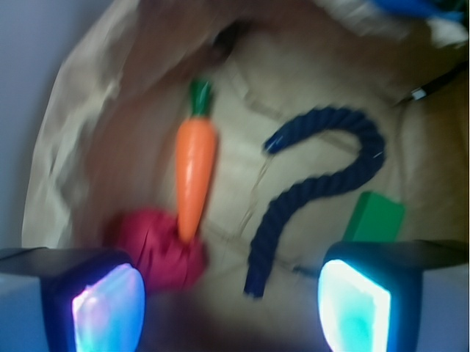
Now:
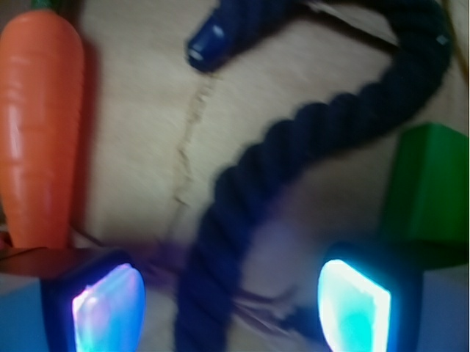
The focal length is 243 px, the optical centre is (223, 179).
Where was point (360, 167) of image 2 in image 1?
[335, 207]
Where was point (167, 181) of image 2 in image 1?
[246, 202]
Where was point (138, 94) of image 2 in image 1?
[237, 161]
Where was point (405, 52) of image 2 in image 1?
[359, 159]
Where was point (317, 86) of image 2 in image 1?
[319, 168]
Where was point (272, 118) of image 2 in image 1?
[296, 180]
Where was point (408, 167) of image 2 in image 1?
[356, 209]
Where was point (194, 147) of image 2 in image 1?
[260, 188]
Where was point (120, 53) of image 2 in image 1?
[230, 140]
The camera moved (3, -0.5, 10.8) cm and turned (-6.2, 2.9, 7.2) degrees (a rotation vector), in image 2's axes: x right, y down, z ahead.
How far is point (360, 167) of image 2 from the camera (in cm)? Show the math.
Same point in image 1: (335, 207)
Lens distortion: small
Without the rotation = (335, 207) rotated by (6.2, -2.9, -7.2) degrees = (321, 167)
Shift in x = 321 - 360 = -39 px
Pixels from centre = 321 - 223 = 98 px
Depth = (focal length * move right - pixels from centre * move ahead) / shift = (243 * 3 - 98 * 10.8) / (-39) = (729 - 1058.4) / (-39) = -329.4 / (-39) = 8.4 cm
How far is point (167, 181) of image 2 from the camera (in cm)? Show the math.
Same point in image 1: (246, 202)
Lens distortion: small
Without the rotation = (246, 202) rotated by (6.2, -2.9, -7.2) degrees = (235, 173)
Shift in x = 235 - 167 = 68 px
Pixels from centre = 235 - 223 = 12 px
Depth = (focal length * move right - pixels from centre * move ahead) / shift = (243 * 3 - 12 * 10.8) / 68 = (729 - 129.6) / 68 = 599.4 / 68 = 8.8 cm
